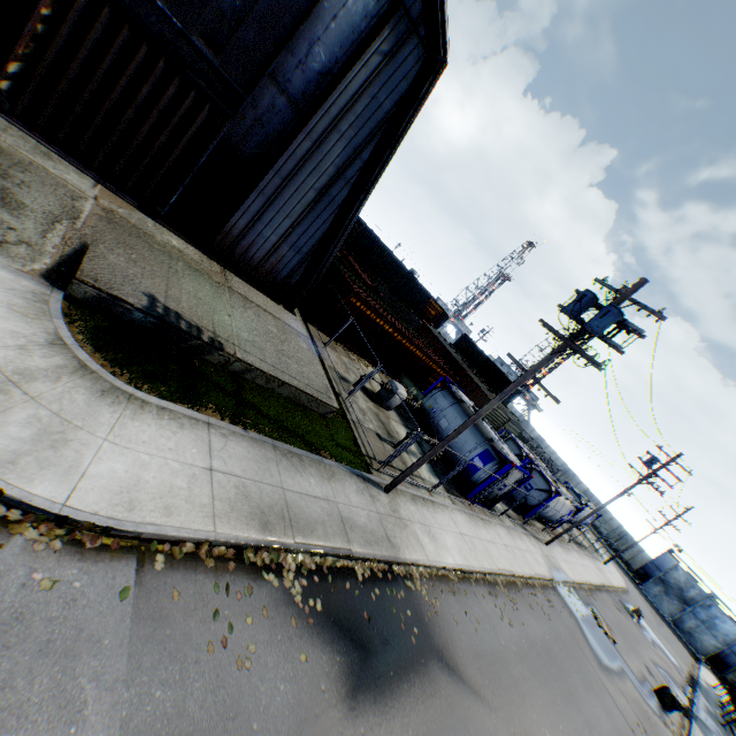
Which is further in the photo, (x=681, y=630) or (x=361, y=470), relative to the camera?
(x=681, y=630)

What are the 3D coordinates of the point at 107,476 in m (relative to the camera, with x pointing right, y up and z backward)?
(-4.07, -1.70, -5.75)

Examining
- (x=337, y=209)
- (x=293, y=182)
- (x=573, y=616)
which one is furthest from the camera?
(x=573, y=616)

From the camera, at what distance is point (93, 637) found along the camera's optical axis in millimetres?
4449

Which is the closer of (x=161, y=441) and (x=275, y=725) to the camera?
(x=275, y=725)

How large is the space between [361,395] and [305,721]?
512 inches

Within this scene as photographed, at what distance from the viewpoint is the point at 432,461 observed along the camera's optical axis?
1892 centimetres

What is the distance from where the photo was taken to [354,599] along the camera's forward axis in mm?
8148

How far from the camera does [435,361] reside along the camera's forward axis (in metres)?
25.3

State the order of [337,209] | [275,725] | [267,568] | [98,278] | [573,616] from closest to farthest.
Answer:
[275,725], [267,568], [98,278], [337,209], [573,616]

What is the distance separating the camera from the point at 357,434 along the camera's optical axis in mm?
14164

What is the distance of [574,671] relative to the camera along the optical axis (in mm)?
14219

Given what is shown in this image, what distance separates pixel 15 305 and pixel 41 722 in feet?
21.1

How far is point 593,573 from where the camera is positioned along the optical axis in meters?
30.3

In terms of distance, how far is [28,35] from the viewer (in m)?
9.41

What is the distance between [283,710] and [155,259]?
11.1 metres

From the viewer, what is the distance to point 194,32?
10.4m

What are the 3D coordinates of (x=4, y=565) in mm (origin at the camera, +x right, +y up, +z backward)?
(-4261, -2309, -4309)

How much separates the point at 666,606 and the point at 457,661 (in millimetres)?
55666

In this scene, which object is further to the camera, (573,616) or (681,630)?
(681,630)

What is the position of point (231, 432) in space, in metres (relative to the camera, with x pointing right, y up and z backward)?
(-3.22, -1.54, -8.70)

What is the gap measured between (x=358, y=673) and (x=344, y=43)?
55.5 feet

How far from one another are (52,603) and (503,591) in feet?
48.7
